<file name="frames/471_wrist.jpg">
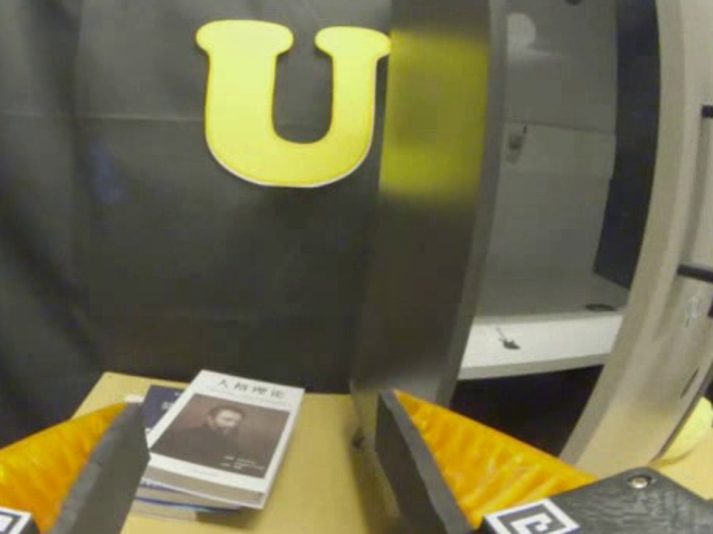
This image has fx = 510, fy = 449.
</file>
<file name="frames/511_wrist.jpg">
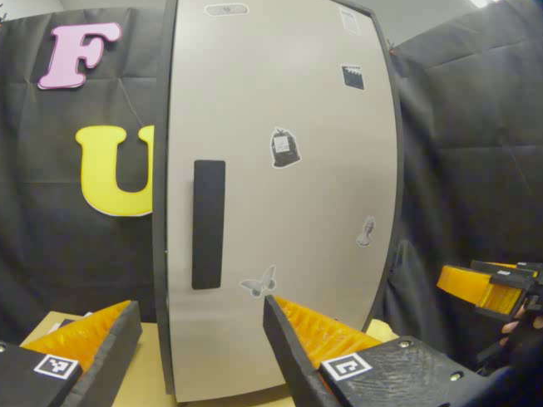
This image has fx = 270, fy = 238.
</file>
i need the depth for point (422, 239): 72.0 cm
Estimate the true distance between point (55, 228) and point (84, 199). 16.3 cm
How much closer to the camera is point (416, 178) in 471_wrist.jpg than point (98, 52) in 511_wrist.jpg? 14.9 cm
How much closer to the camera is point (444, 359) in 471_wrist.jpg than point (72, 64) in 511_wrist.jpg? 21.3 cm
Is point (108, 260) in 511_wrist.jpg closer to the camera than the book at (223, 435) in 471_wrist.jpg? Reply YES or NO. NO
